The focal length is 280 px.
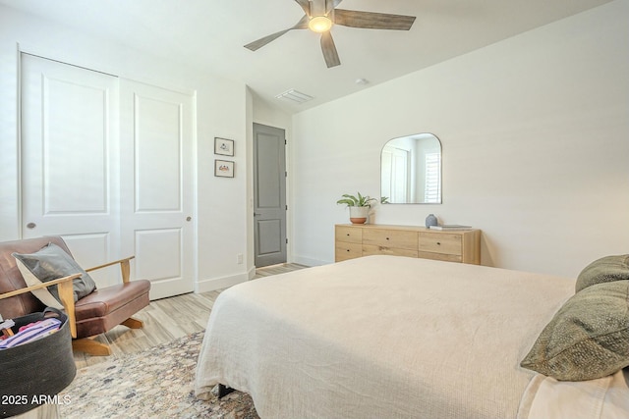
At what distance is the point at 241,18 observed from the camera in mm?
2428

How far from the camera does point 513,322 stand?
0.97m

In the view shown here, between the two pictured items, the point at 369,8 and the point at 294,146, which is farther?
the point at 294,146

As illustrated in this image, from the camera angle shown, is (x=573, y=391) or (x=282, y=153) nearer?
(x=573, y=391)

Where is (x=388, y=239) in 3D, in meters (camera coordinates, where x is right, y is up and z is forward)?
(0.86, -0.35, 3.23)

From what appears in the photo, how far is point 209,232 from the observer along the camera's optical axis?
3475 millimetres

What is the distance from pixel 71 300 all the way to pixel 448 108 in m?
3.81

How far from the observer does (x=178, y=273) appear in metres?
3.27

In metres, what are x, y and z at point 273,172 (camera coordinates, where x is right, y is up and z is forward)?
(-0.70, 0.64, 4.75)

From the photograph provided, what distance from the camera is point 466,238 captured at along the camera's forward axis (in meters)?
2.69

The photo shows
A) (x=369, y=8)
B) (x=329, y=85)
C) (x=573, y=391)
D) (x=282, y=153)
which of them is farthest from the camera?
(x=282, y=153)

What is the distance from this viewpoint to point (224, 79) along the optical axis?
3.58m

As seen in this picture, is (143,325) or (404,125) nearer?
(143,325)

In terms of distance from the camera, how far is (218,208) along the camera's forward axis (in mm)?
3553

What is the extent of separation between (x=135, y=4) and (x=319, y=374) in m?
2.99

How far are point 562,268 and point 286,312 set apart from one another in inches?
109

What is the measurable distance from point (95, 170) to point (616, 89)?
4.71m

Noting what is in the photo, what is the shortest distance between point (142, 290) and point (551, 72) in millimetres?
4077

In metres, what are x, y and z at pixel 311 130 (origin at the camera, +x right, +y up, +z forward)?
(-0.06, 1.35, 4.73)

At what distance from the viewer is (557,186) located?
253cm

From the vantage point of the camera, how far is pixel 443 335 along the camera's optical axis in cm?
87

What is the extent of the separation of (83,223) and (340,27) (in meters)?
3.09

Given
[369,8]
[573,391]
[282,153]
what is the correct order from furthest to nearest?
[282,153] > [369,8] > [573,391]
